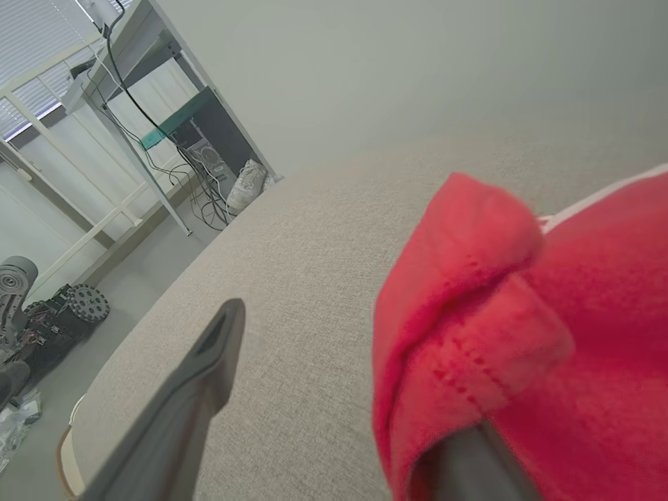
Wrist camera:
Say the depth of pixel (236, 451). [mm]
198 millimetres

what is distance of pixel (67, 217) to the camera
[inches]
77.4 inches

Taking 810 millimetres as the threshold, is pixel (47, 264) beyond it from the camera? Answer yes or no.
yes

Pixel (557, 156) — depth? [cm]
25.0 centimetres

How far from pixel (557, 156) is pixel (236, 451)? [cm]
28.9 centimetres

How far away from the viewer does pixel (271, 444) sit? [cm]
18.7 centimetres

